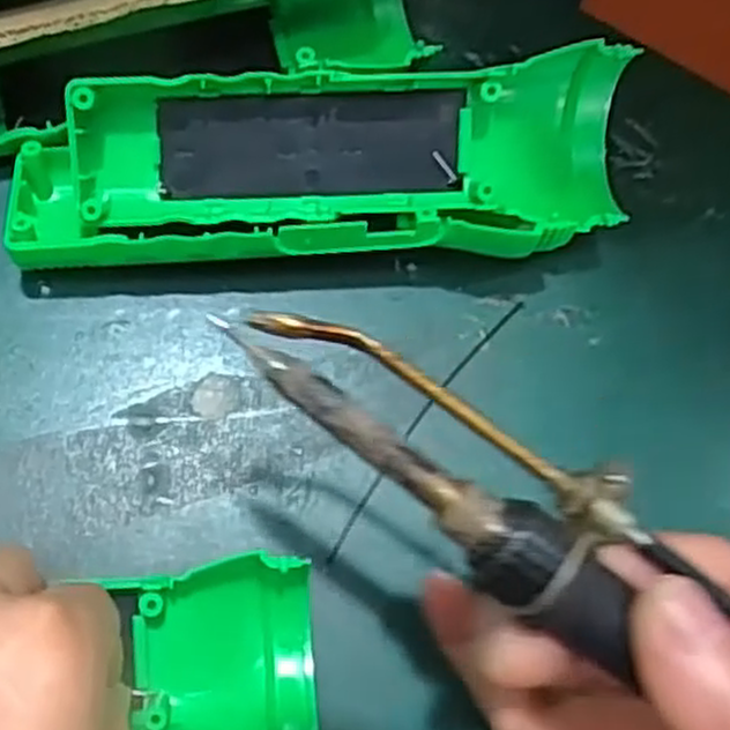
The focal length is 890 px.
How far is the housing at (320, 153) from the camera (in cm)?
27.3
